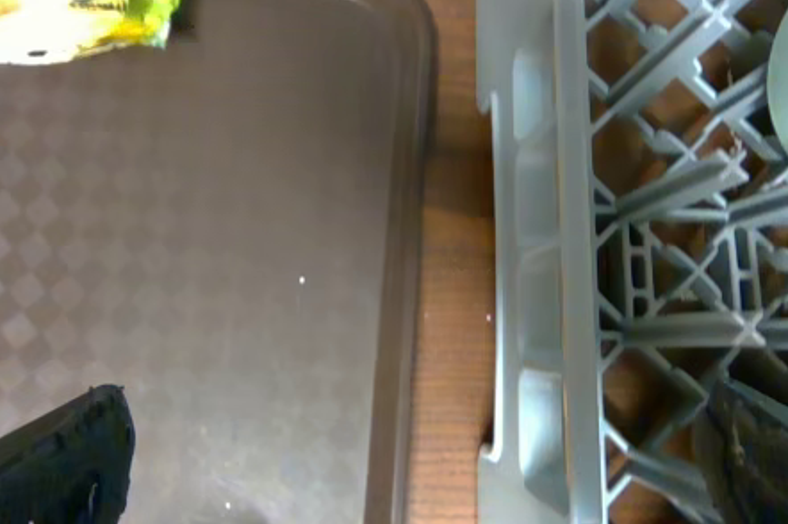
Input: Which side of the image has the yellow-green wrapper seen at (8, 4) in it, right or left?
(a) left
(b) right
Output: a
Input: Turned upside down, would this picture show the yellow-green wrapper seen at (8, 4) on the gripper's left?
(a) no
(b) yes
Output: a
Input: Which side of the image, right or left, is nearer to the brown tray seen at (131, 216)?
(a) left
(b) right
Output: a
